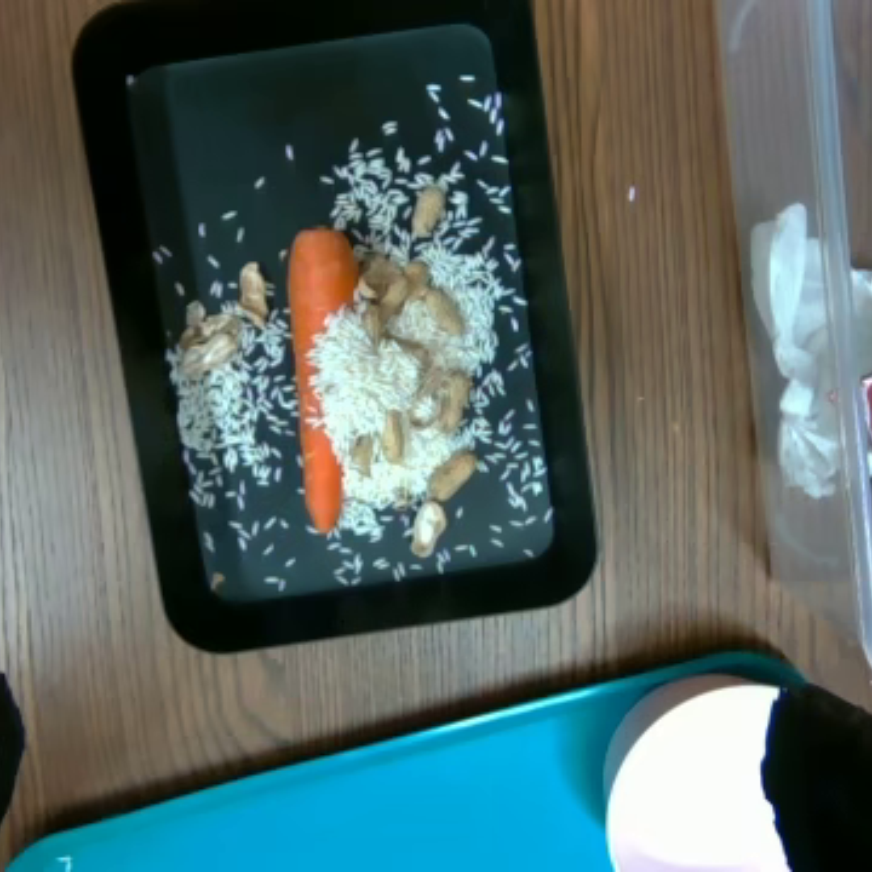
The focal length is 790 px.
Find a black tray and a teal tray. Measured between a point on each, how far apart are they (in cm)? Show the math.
Black tray: pixel (158, 192), depth ~ 35.3 cm
Teal tray: pixel (471, 795), depth ~ 38.1 cm
Difference across the image ~ 31.8 cm
Depth difference = 38.1 - 35.3 = 2.8 cm
Total distance = sqrt(difference across the image**2 + depth difference**2) = sqrt(31.8**2 + 2.8**2) = 31.9 cm
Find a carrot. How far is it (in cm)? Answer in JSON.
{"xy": [325, 270], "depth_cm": 33.0}
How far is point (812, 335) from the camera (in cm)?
31.9
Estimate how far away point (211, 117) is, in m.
0.350
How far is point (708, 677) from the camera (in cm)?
36.2
